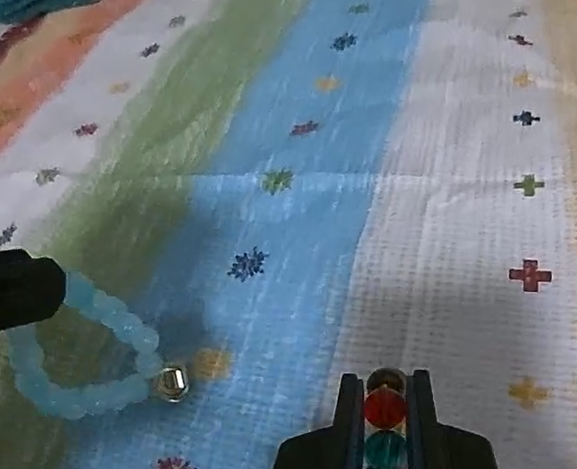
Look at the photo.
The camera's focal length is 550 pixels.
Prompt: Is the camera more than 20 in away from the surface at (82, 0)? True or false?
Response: True

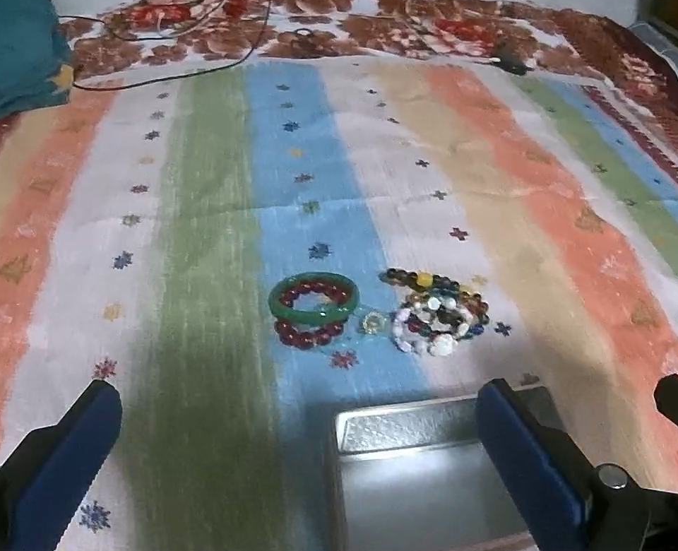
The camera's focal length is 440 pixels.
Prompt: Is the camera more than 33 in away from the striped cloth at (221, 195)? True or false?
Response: False

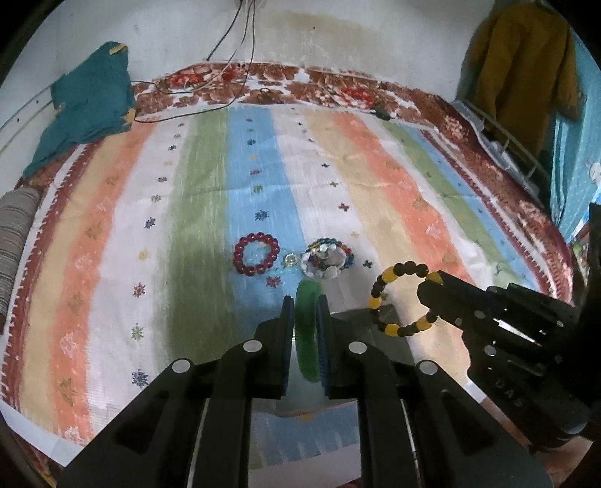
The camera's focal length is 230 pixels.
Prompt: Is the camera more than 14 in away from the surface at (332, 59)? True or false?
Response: True

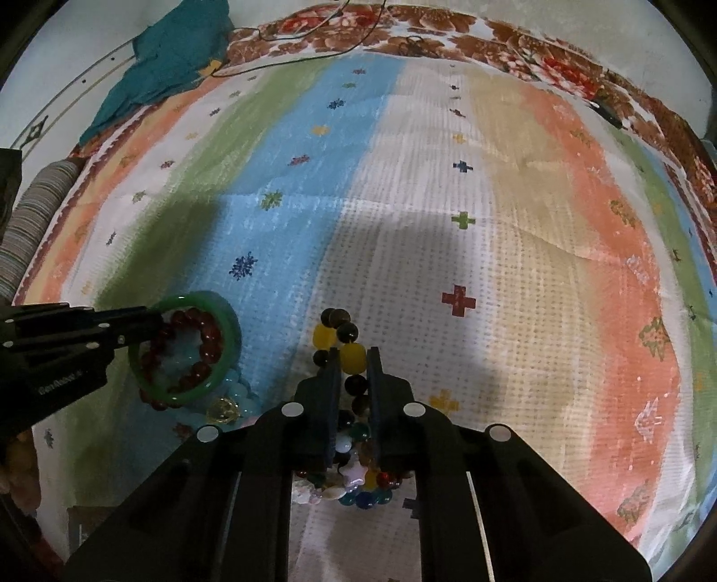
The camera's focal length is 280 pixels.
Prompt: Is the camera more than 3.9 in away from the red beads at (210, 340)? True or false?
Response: True

